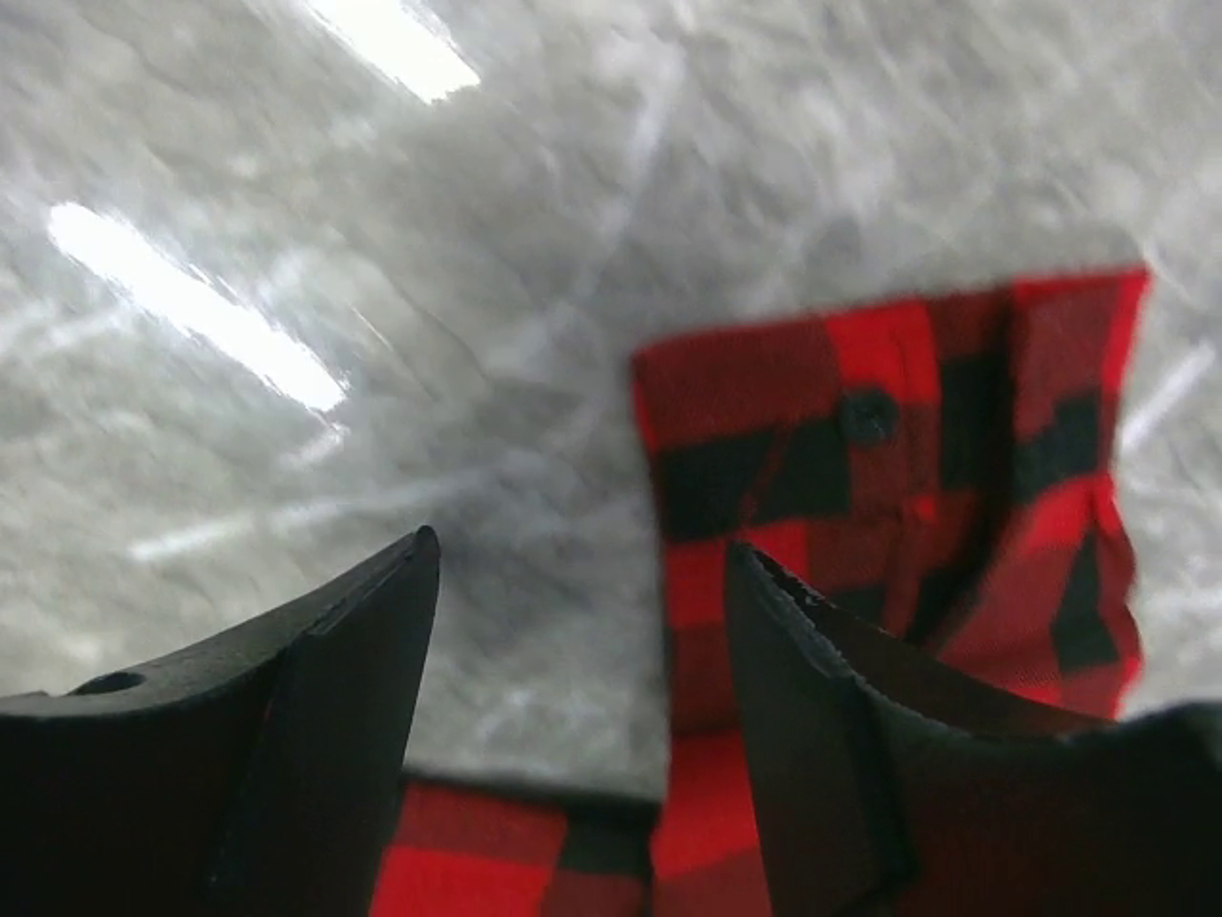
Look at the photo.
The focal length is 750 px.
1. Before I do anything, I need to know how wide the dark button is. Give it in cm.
1.3cm
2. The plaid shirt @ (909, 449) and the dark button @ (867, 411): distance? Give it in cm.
1.3cm
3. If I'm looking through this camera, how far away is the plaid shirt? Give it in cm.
15.2cm
